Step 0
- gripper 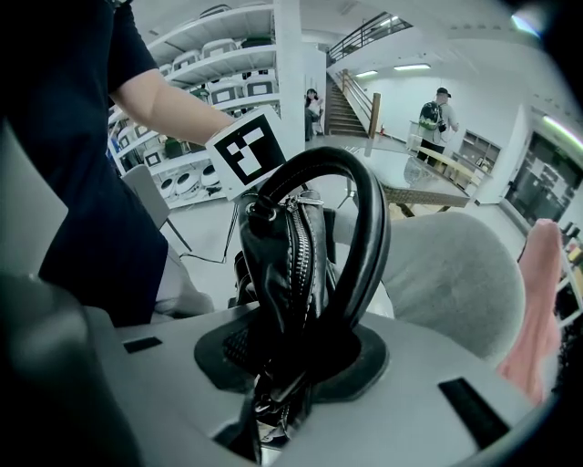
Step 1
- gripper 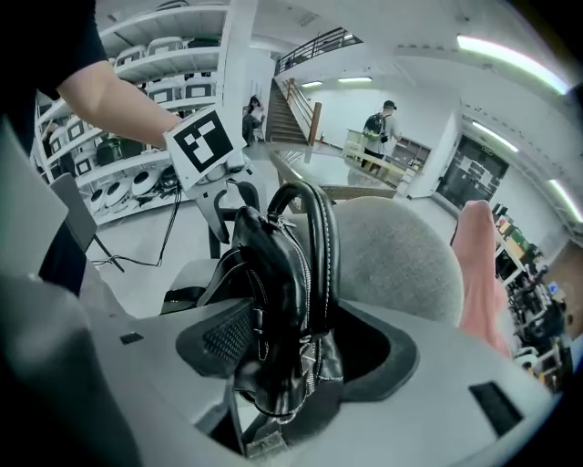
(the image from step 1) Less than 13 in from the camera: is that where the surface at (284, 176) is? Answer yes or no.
No.
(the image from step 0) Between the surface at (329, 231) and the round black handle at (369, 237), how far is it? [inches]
14.1 in.
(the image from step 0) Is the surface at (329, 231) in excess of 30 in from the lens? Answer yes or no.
No.
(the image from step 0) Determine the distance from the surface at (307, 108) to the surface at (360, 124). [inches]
70.8 in.
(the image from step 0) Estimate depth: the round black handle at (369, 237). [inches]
2.2 in.
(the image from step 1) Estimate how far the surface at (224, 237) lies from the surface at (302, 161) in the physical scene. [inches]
26.4 in.
